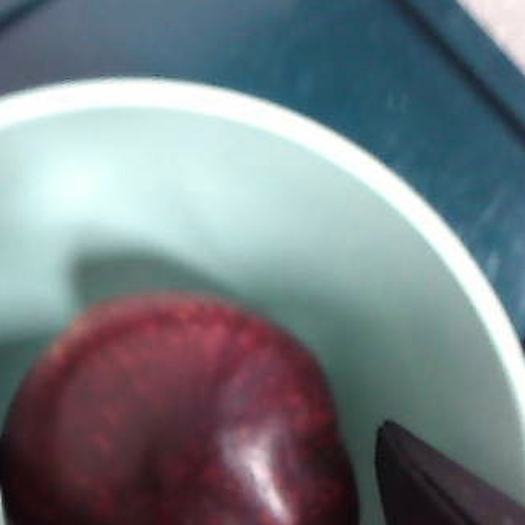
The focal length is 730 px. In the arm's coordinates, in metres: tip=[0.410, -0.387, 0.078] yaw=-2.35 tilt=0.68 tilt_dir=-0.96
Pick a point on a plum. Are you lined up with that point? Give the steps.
Plum: pixel (179, 482)
Spot straight below the gripper: (196, 446)
Offset right in the image ≈ -0.006 m
Offset up in the image ≈ -0.006 m
Image right, in the arm's axes = (cos(yaw), sin(yaw)) = (cos(-2.35), sin(-2.35)) = (-0.703, -0.711)
Image up, in the arm's axes = (-sin(yaw), cos(yaw)) = (0.711, -0.703)
Move = offset right * image right + offset up * image up = -0.006 * (-0.703, -0.711) + (-0.006) * (0.711, -0.703) = (0.000, 0.008) m
New position = tip + move = (0.410, -0.387) + (0.000, 0.008) = (0.410, -0.379) m
Length of the move = sqrt(0.000^2 + 0.008^2) = 0.008 m
Lined up (within 0.02 m)? 0.008 < 0.02, so yes
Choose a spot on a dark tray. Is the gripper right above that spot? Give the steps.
Dark tray: pixel (389, 42)
Spot straight below the gripper: (196, 446)
Offset right in the image ≈ 0.059 m
Offset up in the image ≈ 0.109 m
Image right, in the arm's axes = (cos(yaw), sin(yaw)) = (cos(-2.35), sin(-2.35)) = (-0.703, -0.711)
Image up, in the arm's axes = (-sin(yaw), cos(yaw)) = (0.711, -0.703)
Move = offset right * image right + offset up * image up = 0.059 * (-0.703, -0.711) + 0.109 * (0.711, -0.703) = (0.036, -0.119) m
New position = tip + move = (0.410, -0.387) + (0.036, -0.119) = (0.446, -0.506) m
Length of the move = sqrt(0.036^2 + (-0.119)^2) = 0.124 m
Lined up (within 0.02 m)? 0.124 >= 0.02, so no
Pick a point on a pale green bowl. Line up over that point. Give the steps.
Pale green bowl: pixel (146, 101)
Spot straight below the gripper: (196, 446)
Offset right in the image ≈ -0.010 m
Offset up in the image ≈ 0.053 m
Image right, in the arm's axes = (cos(yaw), sin(yaw)) = (cos(-2.35), sin(-2.35)) = (-0.703, -0.711)
Image up, in the arm's axes = (-sin(yaw), cos(yaw)) = (0.711, -0.703)
Move = offset right * image right + offset up * image up = -0.010 * (-0.703, -0.711) + 0.053 * (0.711, -0.703) = (0.045, -0.030) m
New position = tip + move = (0.410, -0.387) + (0.045, -0.030) = (0.455, -0.417) m
Length of the move = sqrt(0.045^2 + (-0.030)^2) = 0.054 m
Lined up to begin with (within 0.02 m)? 0.054 >= 0.02, so no
